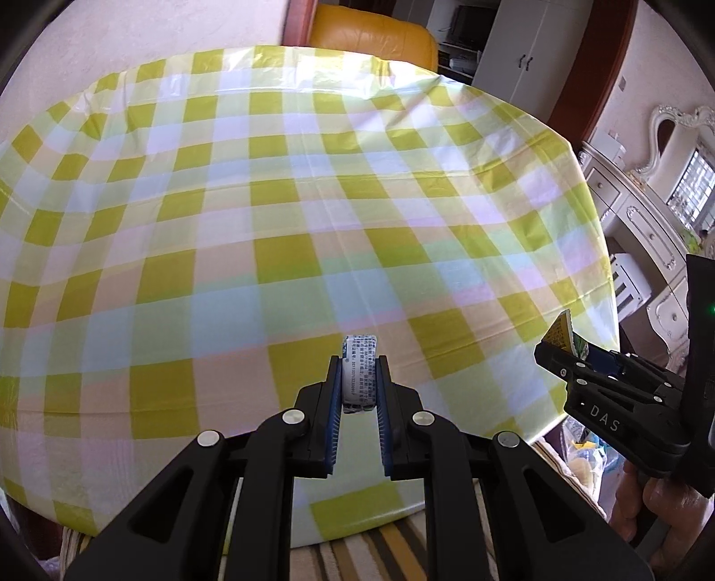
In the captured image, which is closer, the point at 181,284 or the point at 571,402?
the point at 571,402

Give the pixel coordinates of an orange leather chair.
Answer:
(370,35)

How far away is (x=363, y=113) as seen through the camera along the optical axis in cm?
41.3

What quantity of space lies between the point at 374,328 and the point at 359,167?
0.830 feet

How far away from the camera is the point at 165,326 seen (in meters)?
0.176

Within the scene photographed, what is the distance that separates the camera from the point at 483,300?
260 millimetres

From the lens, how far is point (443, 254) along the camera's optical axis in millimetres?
287

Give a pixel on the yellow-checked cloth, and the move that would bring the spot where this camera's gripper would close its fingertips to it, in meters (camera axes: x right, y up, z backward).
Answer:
(286, 214), offset (-0.077, 0.122, -0.146)

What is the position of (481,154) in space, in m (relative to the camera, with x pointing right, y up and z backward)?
(0.208, 0.242, -0.388)

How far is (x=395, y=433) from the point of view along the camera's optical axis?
2.78 inches

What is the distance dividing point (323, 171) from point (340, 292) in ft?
0.658

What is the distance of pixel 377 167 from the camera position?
367 millimetres

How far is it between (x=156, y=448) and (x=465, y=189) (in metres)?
0.466

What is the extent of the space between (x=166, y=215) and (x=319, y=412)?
293mm

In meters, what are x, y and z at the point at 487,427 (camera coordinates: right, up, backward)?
(0.100, -0.101, -0.181)

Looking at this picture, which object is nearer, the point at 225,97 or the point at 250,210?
the point at 250,210

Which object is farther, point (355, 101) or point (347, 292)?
point (355, 101)

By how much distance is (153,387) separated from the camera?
0.148 m

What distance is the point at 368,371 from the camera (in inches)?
4.38
